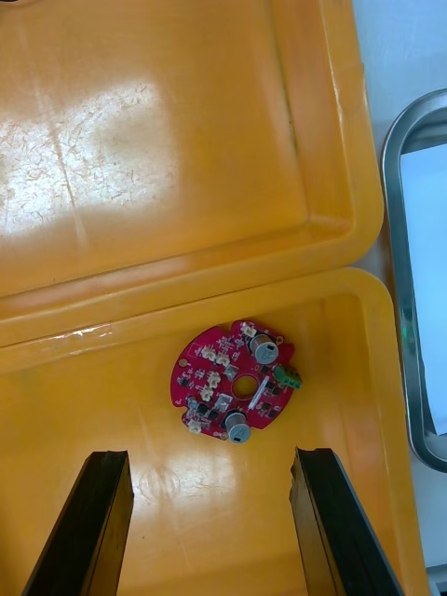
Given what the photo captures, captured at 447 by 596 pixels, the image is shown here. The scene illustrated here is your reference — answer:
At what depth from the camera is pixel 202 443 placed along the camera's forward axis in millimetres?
281

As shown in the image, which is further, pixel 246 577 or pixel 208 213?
pixel 246 577

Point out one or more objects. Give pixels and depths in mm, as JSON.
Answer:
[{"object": "round red circuit board", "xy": [237, 382], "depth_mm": 269}]

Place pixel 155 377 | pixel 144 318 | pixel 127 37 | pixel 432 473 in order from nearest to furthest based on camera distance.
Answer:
pixel 144 318, pixel 127 37, pixel 155 377, pixel 432 473

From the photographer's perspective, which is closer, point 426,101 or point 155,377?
point 426,101

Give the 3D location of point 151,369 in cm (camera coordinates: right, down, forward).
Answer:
(-4.6, 5.9, 26.8)

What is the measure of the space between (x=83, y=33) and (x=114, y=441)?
0.920 ft

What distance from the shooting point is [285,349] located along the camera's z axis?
263 mm

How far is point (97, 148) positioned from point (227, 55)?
3.98 inches

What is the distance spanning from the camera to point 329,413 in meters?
0.279

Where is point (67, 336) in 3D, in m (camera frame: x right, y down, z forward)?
(-0.079, 0.025, 0.195)

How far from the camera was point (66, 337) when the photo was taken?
0.195 m

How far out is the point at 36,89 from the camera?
228 millimetres

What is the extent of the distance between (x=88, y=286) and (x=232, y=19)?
18.7 centimetres

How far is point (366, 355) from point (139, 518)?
8.93 inches

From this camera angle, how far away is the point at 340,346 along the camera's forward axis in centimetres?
25.0

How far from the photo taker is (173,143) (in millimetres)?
237

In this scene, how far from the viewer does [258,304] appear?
0.193 metres
